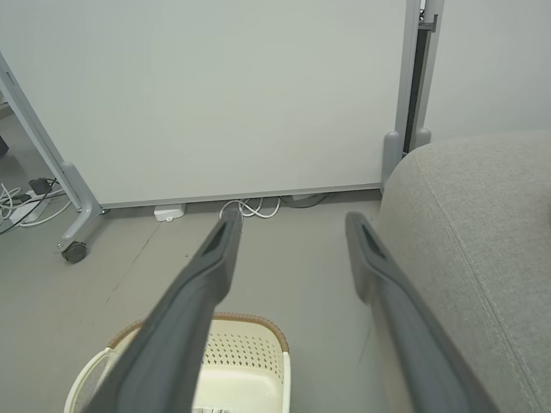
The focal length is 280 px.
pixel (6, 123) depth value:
2.338 metres
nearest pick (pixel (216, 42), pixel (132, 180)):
pixel (216, 42)
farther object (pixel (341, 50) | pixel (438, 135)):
pixel (438, 135)
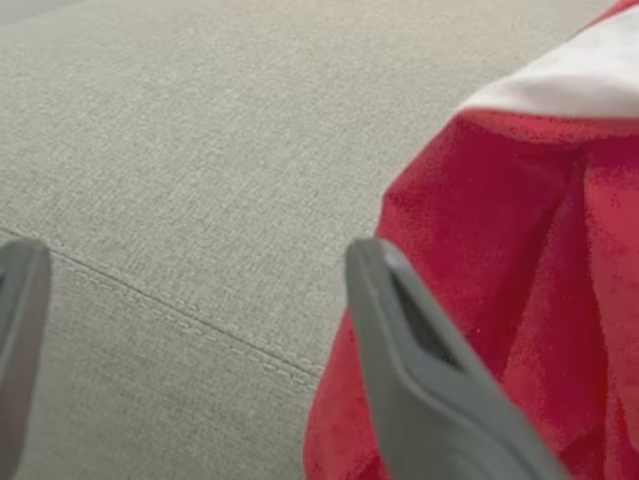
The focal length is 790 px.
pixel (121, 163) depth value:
0.388 metres
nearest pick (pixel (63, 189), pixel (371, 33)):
pixel (63, 189)
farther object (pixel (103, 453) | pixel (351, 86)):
pixel (351, 86)
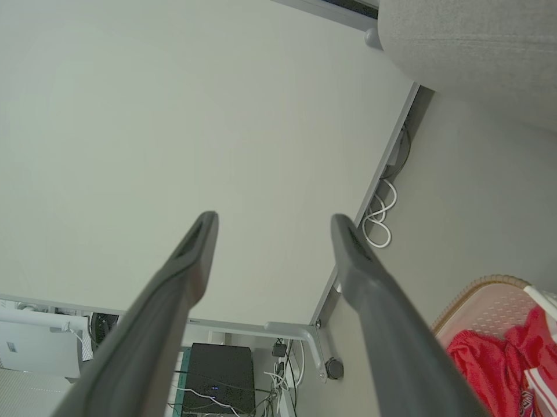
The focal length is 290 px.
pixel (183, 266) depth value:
0.079 metres
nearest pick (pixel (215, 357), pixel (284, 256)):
pixel (284, 256)
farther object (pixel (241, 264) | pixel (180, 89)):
pixel (241, 264)
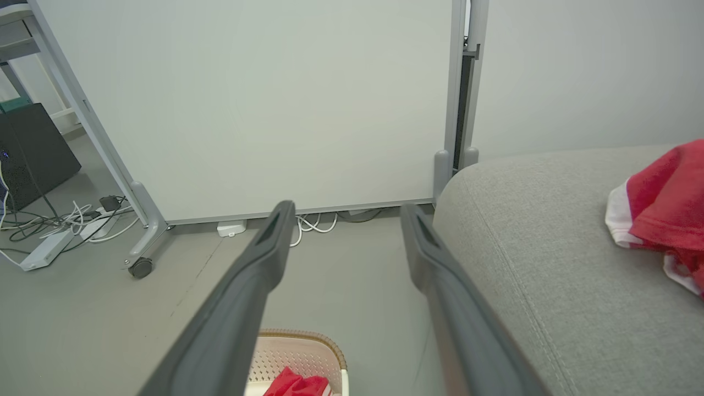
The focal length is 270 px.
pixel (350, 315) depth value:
0.638 metres
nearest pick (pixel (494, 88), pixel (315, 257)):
pixel (494, 88)
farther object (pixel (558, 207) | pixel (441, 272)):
pixel (558, 207)
